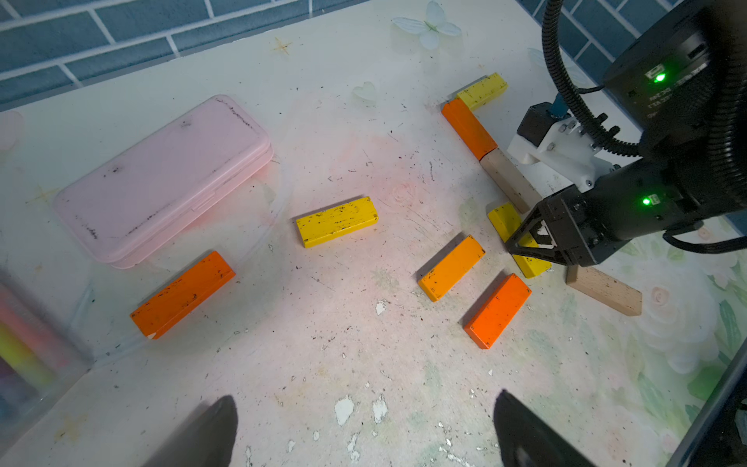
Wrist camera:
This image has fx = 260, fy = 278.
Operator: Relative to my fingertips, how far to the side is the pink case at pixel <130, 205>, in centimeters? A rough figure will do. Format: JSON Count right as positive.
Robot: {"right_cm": -22}
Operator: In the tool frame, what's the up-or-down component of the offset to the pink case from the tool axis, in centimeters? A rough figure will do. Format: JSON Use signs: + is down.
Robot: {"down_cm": -1}
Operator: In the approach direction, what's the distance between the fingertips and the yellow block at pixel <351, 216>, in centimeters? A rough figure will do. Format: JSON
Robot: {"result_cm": 22}
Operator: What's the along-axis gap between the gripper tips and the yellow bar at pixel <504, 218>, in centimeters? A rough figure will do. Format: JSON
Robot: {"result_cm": 25}
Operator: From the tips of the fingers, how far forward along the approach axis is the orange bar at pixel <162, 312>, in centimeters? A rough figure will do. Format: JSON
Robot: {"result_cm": 13}
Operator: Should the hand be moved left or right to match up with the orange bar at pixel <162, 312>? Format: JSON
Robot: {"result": "left"}
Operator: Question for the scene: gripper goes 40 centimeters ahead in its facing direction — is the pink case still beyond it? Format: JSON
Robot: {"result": false}
